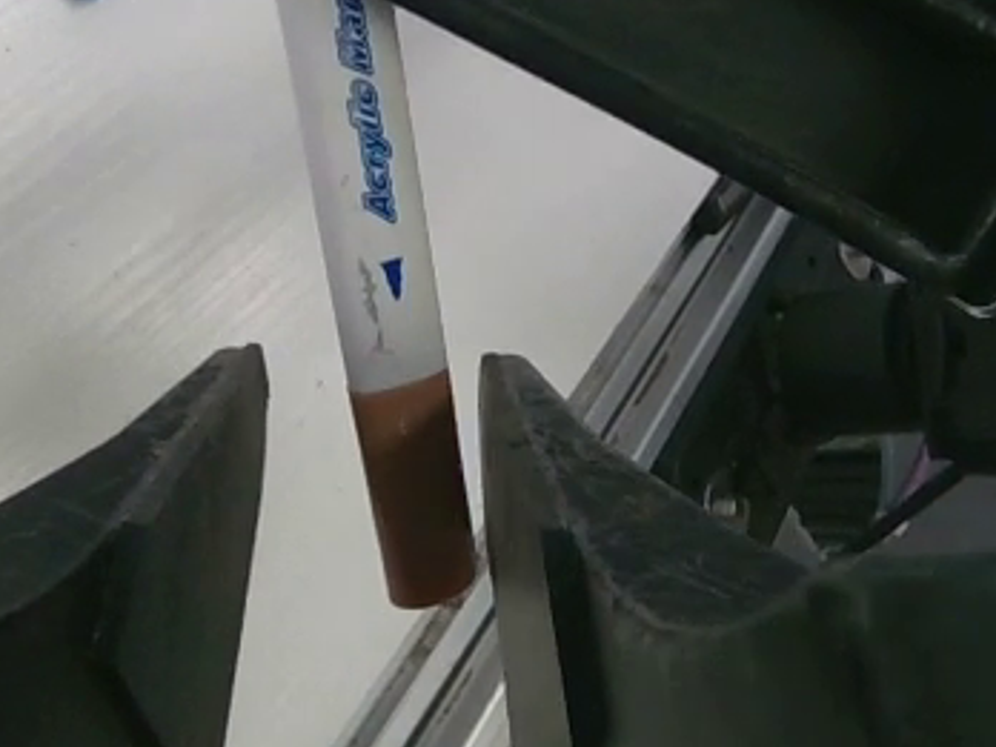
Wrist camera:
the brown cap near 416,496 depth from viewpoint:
5 inches.
